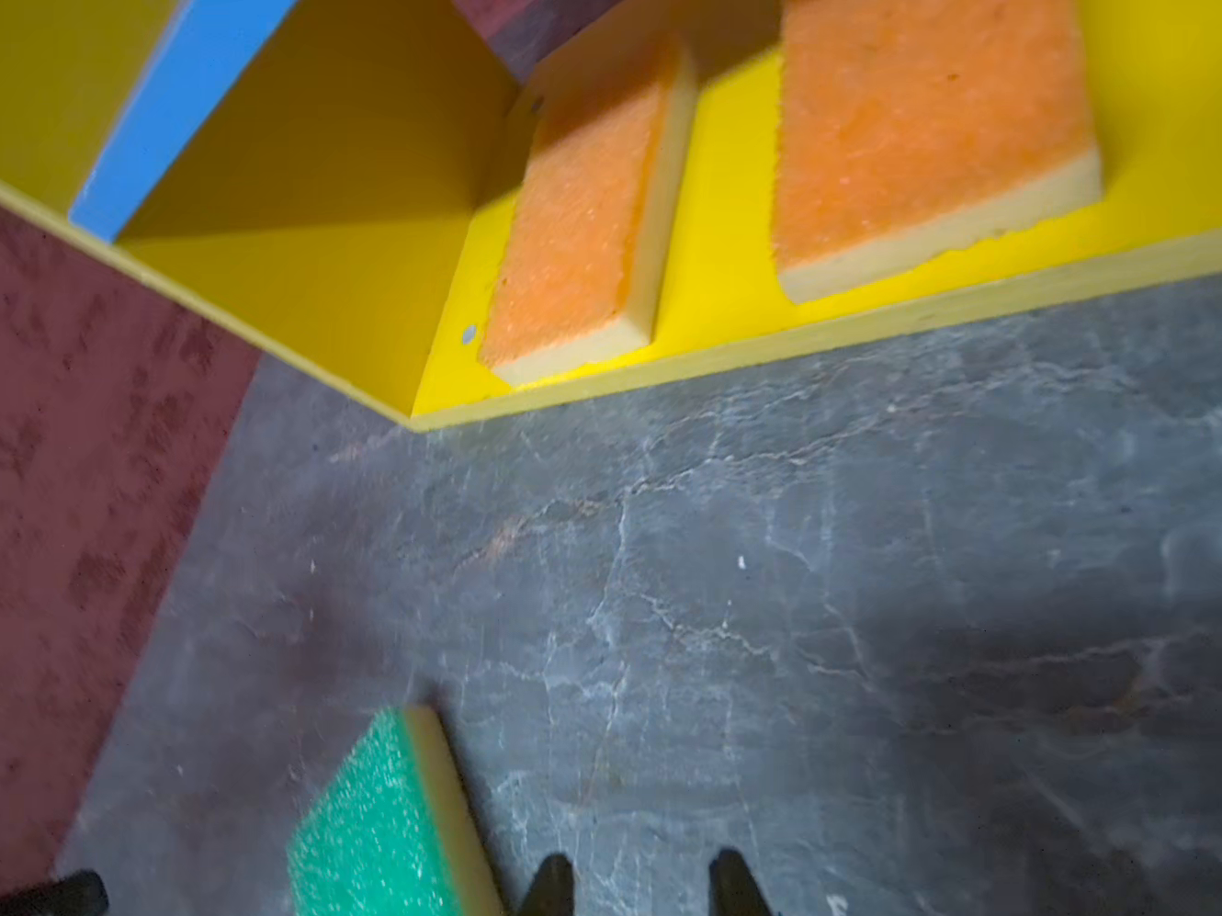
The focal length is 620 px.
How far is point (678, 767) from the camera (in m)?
0.166
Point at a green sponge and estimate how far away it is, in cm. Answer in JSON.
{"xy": [393, 882], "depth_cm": 19.3}
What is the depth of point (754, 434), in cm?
18.6
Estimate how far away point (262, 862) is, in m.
0.277
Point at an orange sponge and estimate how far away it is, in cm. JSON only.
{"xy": [938, 128], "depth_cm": 14.1}
